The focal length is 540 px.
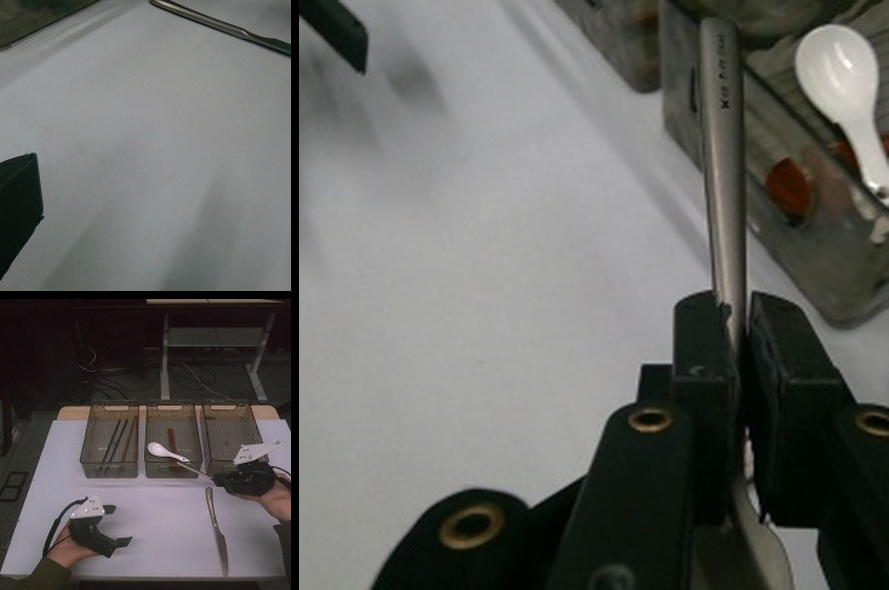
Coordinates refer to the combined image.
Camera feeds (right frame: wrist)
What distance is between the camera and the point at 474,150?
0.292 m

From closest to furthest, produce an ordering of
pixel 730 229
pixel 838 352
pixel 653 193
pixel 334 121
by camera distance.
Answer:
pixel 730 229, pixel 838 352, pixel 653 193, pixel 334 121

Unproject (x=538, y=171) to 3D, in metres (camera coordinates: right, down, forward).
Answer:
(-0.027, -0.063, 0.279)

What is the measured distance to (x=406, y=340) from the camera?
0.238m

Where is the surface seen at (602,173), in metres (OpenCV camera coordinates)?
(0.005, -0.061, 0.272)

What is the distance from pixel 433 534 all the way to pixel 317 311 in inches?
8.69

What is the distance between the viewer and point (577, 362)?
22.0 centimetres

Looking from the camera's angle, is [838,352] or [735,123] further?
[838,352]

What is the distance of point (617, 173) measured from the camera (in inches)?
10.67

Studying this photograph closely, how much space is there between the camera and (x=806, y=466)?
0.229 feet

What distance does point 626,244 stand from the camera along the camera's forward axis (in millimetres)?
247

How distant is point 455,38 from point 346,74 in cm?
6.6

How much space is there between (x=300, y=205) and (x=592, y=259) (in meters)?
0.151

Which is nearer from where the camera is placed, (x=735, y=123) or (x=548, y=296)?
(x=735, y=123)

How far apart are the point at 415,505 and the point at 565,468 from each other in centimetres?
5.4

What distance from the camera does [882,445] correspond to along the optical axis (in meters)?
0.059

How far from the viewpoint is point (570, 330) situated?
22.8cm
